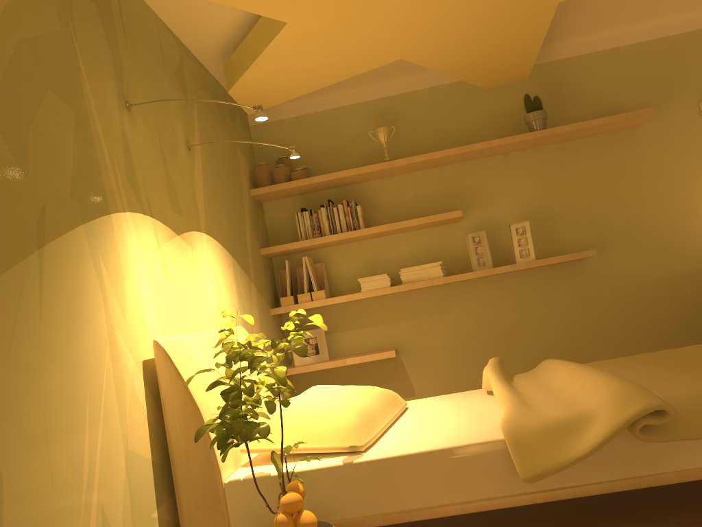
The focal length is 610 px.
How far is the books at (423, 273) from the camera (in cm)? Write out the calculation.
Edges: (400, 277), (446, 271)
Physical span: about 30.3 cm
Apparent span = sqrt((446 - 400)^2 + (277 - 271)^2) = 46 px
Depth = focal length * physical span / apparent span = 610 * 30.3 / 46 = 401.8 cm
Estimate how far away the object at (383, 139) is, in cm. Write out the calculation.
Edges: (385, 126), (385, 161)
Physical span: about 23.5 cm
Apparent span = 161 - 126 = 35 px
Depth = focal length * physical span / apparent span = 610 * 23.5 / 35 = 409.6 cm
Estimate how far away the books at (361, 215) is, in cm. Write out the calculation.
Edges: (358, 205), (363, 228)
Physical span: about 16.0 cm
Apparent span = sqrt((363 - 358)^2 + (228 - 205)^2) = 24 px
Depth = focal length * physical span / apparent span = 610 * 16.0 / 24 = 406.7 cm
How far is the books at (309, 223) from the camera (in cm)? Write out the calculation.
Edges: (306, 211), (311, 238)
Physical span: about 19.0 cm
Apparent span = sqrt((311 - 306)^2 + (238 - 211)^2) = 27 px
Depth = focal length * physical span / apparent span = 610 * 19.0 / 27 = 429.3 cm
